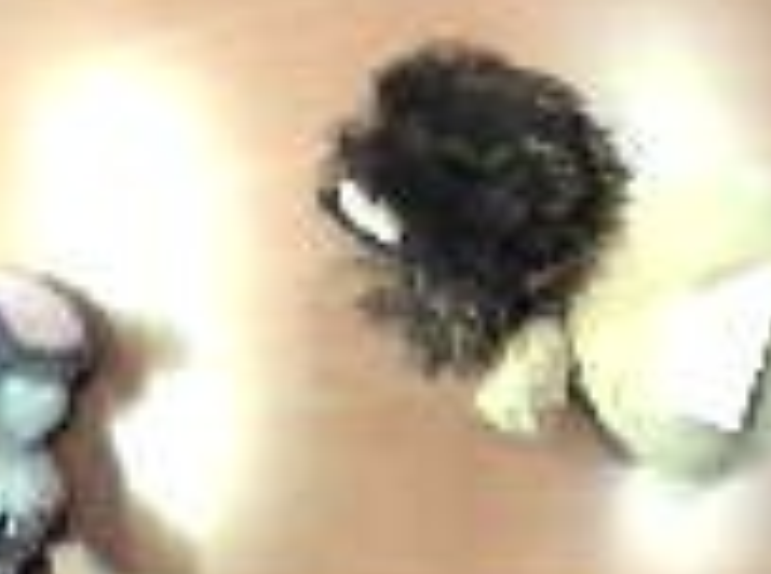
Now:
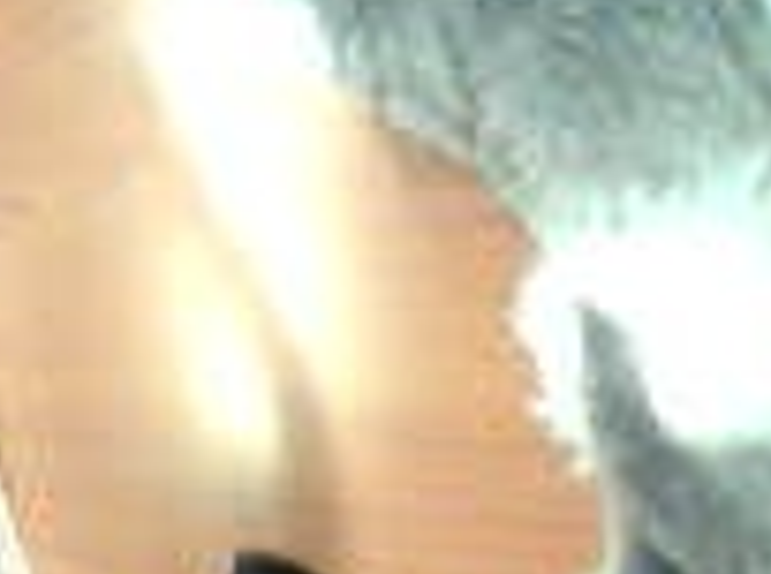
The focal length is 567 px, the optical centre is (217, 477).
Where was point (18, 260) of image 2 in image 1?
out of view
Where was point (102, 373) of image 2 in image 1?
out of view
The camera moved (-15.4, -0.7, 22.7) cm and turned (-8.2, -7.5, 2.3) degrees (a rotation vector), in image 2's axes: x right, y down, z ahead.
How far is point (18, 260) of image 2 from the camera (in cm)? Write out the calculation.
Match in image 1: out of view, so can't triangulate
Estimated depth ≈ 16.0 cm
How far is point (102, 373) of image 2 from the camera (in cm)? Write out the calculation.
Match in image 1: out of view, so can't triangulate
Estimated depth ≈ 15.6 cm
